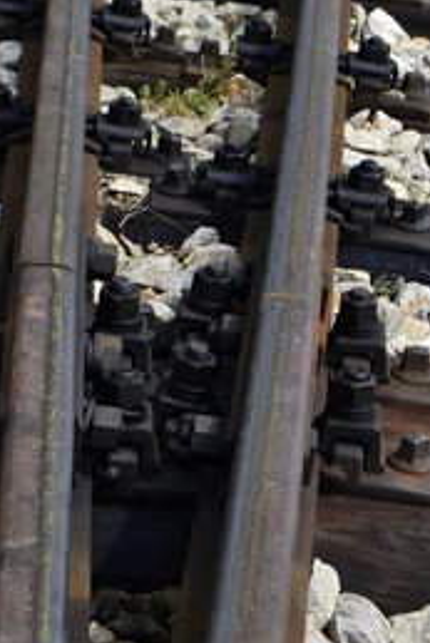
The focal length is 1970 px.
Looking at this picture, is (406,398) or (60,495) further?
(406,398)

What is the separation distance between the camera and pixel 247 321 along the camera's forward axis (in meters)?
2.91

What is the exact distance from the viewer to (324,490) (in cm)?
278

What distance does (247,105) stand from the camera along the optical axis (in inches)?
164

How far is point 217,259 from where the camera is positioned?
3.41m

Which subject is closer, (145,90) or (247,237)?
(247,237)

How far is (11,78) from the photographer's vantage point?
4.18 m

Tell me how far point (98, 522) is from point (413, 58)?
2308mm

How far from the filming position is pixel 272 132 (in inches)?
151

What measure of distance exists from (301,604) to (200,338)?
2.00 feet

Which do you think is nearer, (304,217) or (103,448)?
(103,448)

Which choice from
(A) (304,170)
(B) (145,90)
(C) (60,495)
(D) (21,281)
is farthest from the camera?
(B) (145,90)

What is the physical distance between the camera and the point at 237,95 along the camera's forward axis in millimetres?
4208

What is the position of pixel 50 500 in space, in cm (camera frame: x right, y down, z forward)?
(-19, 21, 233)

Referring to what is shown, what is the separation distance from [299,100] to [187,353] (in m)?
1.03

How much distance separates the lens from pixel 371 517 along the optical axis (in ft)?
9.06

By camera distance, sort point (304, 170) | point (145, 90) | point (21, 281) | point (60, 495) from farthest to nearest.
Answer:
point (145, 90) > point (304, 170) > point (21, 281) > point (60, 495)

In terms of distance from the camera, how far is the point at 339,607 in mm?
2629

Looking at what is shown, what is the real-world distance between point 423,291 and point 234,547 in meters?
1.24

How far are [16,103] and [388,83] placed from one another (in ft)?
3.03

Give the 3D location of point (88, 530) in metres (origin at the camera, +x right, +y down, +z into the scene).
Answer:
(-0.16, 0.27, 2.52)

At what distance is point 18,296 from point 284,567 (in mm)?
680

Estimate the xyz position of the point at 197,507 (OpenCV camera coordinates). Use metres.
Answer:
(-0.02, 0.25, 2.61)
